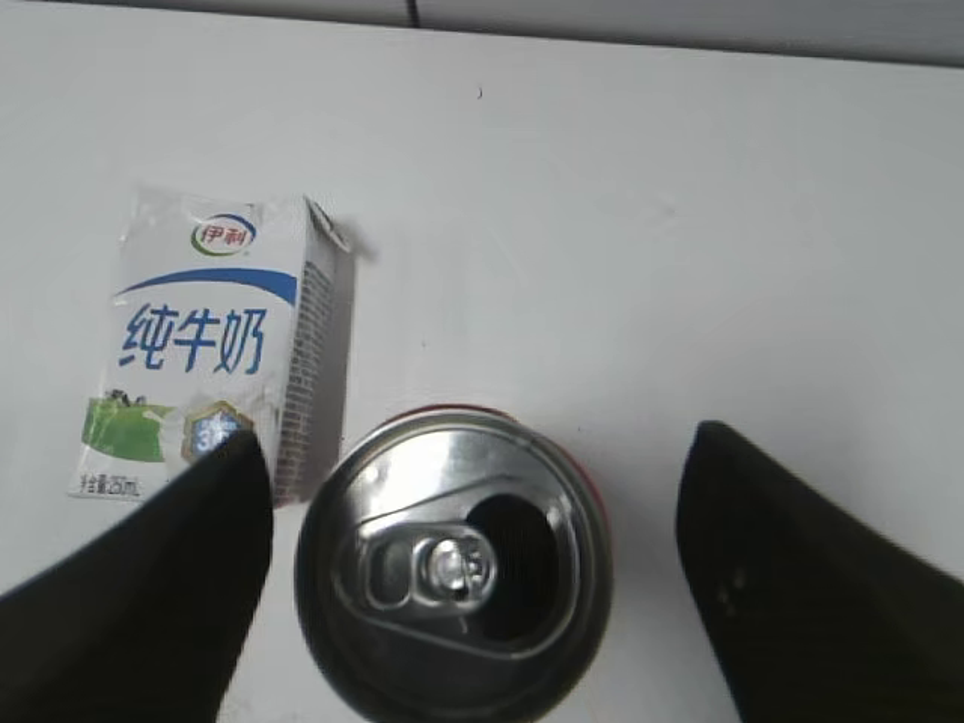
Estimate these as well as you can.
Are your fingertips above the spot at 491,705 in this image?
yes

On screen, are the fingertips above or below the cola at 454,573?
above

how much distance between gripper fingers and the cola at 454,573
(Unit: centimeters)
approx. 1.5 cm

